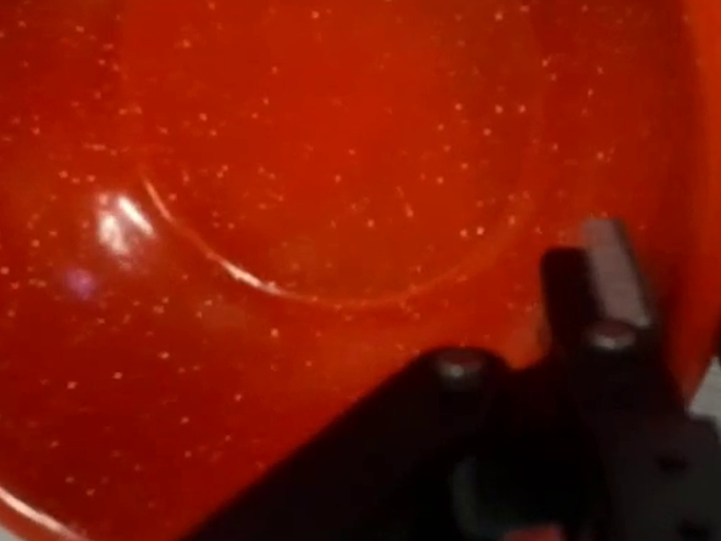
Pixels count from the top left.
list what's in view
A red-orange speckled bowl-like dish, a dark gripper, and a bit of pale surface at the edge.
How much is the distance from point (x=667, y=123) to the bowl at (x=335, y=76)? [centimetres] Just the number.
7.1
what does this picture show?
A close-up of a shiny red-orange speckled dish, likely a bowl, with a dark gripper in front of it.
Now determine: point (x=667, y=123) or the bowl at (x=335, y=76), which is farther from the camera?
bowl at (x=335, y=76)
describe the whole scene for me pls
A glossy red-orange dish with light speckles, which looks like a bowl, fills most of the view. The dark gripper reaches in from the bottom right, over the dish. No objects are visible in the part of the dish that's in view, and the image is a bit blurry.
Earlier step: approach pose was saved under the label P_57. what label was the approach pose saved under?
P_57
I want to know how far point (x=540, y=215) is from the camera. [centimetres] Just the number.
19.6
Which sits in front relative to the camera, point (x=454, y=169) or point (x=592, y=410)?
point (x=592, y=410)
